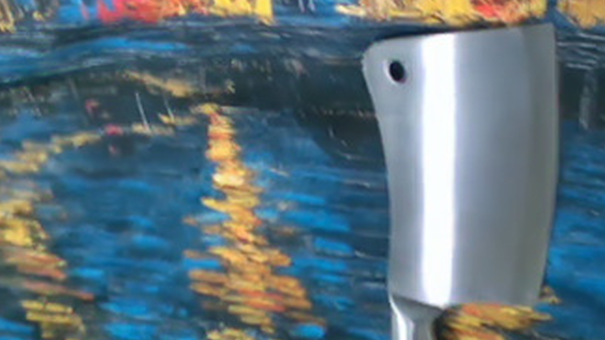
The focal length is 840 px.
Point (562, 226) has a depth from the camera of 16.4 in.
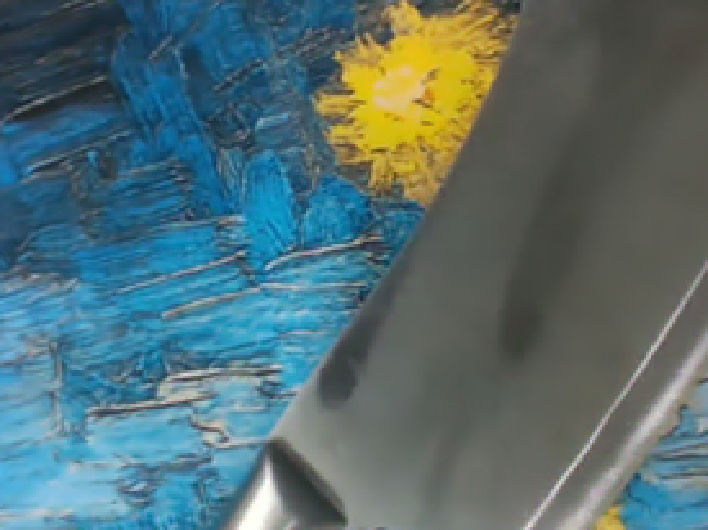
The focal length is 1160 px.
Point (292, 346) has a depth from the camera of 11.9 in.
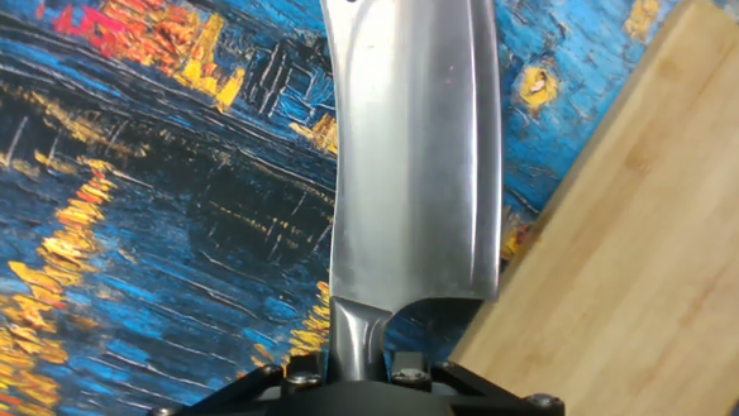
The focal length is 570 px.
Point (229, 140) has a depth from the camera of 11.3 in.
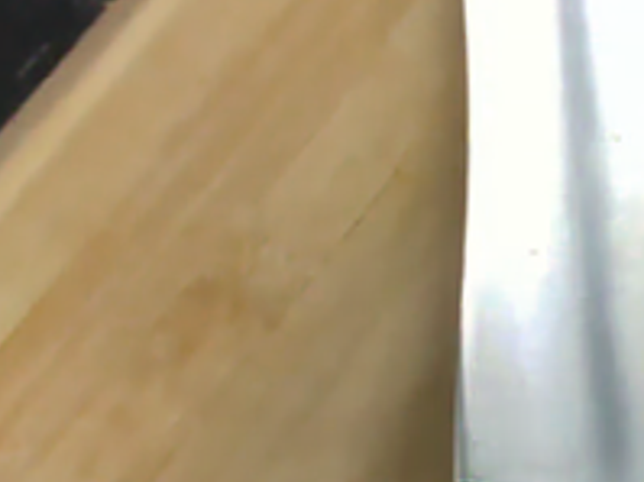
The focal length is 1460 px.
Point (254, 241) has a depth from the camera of 10.6 in.
